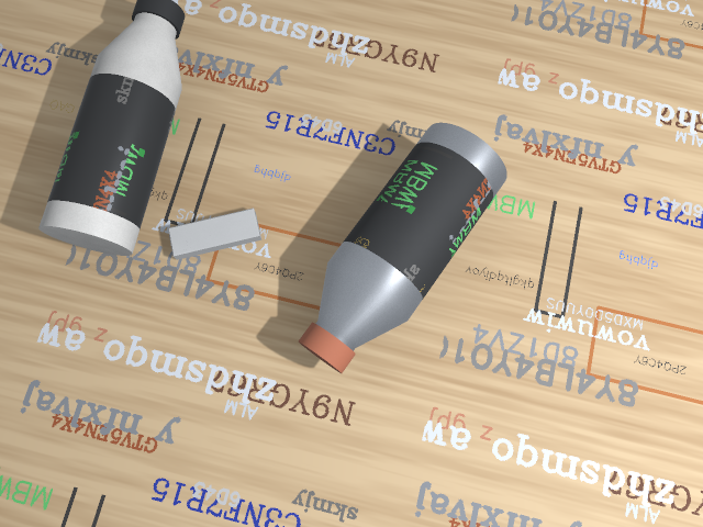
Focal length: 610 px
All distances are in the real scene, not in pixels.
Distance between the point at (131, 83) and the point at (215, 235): 9.9 centimetres
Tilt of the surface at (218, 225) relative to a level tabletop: 0°
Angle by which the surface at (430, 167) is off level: 21°
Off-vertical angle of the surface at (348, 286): 57°
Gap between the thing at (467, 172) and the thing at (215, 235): 4.9 centimetres
